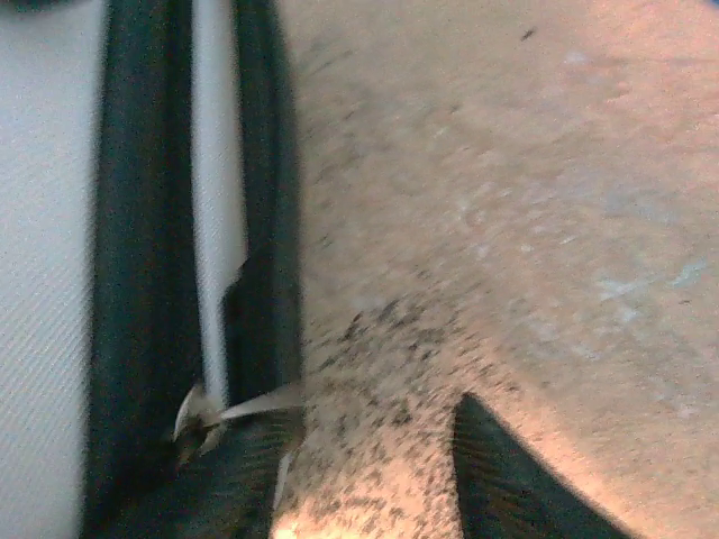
> The surface at [586, 32] is how far from the camera?
Estimated at 0.207 m.
> Is the surface at [601, 79] or is the surface at [645, 359] the farther one from the camera?
It's the surface at [601, 79].
> how much further is the surface at [308, 88] than the surface at [448, 219] from the cam
0.032 m behind.
